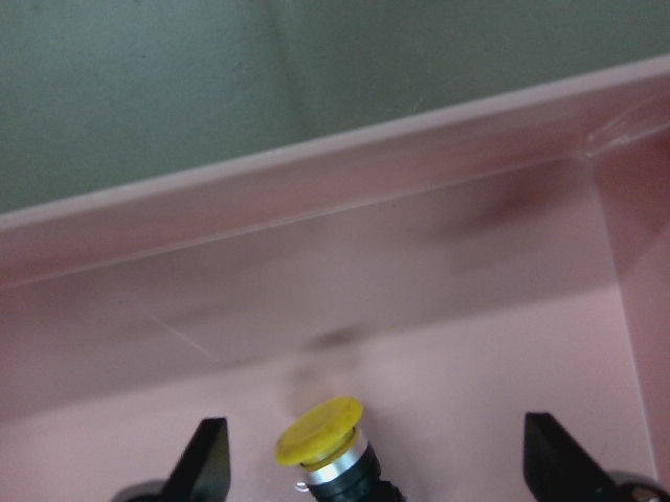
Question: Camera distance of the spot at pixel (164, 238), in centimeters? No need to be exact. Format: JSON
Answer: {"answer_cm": 20}

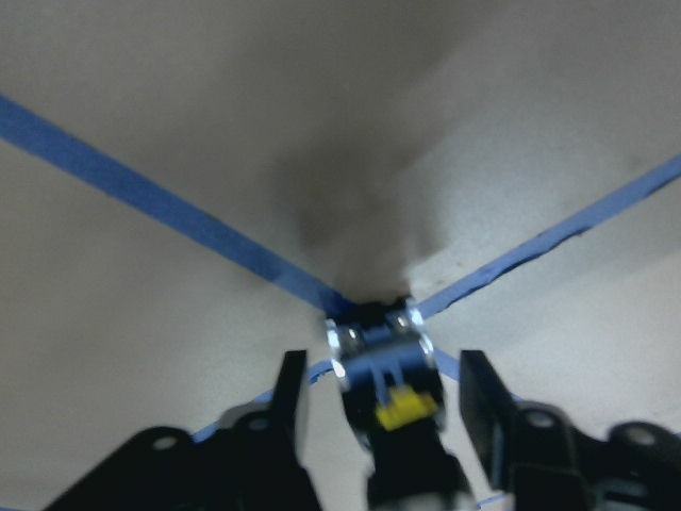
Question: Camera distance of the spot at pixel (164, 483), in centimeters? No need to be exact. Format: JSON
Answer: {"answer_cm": 10}

